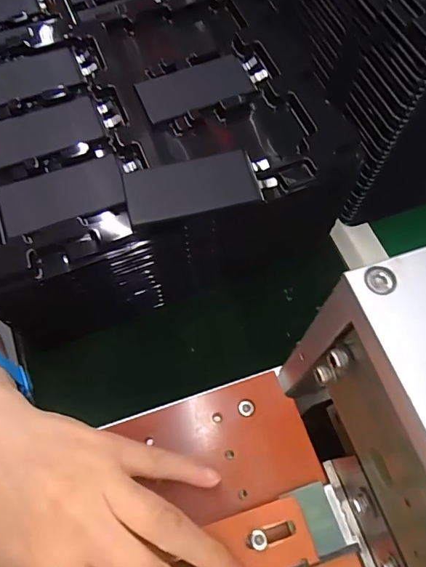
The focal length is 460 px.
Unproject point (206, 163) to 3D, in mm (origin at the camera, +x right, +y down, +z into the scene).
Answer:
(-4, -79, 299)

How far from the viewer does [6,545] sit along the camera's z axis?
0.202m

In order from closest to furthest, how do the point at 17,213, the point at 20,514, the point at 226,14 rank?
1. the point at 20,514
2. the point at 17,213
3. the point at 226,14

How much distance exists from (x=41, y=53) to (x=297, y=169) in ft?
0.741

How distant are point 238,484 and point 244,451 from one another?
0.017 meters

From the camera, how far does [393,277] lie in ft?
0.475

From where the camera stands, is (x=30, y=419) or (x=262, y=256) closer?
(x=30, y=419)

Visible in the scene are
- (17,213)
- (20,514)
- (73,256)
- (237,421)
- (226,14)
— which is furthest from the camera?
(226,14)

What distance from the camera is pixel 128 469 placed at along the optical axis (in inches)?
8.86

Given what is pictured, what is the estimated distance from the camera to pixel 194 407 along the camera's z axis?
259 mm

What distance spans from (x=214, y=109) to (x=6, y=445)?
25.5 centimetres

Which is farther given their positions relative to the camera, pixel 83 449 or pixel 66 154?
pixel 66 154

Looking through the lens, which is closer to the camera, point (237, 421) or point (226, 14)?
point (237, 421)

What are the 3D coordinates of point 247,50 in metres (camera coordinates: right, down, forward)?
(0.027, -0.184, 0.352)

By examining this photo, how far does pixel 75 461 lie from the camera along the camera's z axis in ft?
0.717

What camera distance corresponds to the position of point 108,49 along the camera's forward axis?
15.14 inches

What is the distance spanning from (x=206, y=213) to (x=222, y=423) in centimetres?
12.7

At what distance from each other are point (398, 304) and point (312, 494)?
0.137 meters

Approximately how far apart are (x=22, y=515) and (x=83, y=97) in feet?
0.906

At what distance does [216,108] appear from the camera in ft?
1.094

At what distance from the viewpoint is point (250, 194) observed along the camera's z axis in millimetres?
286

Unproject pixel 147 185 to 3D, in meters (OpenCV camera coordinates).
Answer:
(-0.044, -0.065, 0.298)

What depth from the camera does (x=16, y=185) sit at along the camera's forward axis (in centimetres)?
30.7
